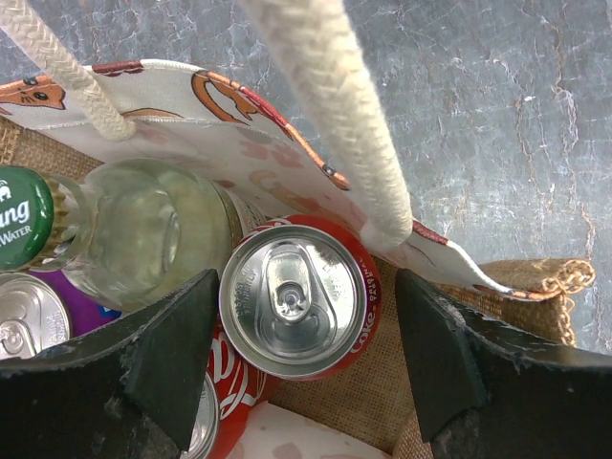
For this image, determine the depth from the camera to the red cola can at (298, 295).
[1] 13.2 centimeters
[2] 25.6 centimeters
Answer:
1
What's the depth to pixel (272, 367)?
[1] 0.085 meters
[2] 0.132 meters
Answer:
2
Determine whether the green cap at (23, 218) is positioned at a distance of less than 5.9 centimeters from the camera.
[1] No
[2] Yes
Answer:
1
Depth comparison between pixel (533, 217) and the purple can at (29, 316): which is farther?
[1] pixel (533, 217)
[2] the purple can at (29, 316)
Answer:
1
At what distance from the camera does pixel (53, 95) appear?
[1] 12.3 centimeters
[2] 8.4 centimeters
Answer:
1
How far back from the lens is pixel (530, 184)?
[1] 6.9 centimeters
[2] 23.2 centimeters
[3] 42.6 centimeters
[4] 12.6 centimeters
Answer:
2
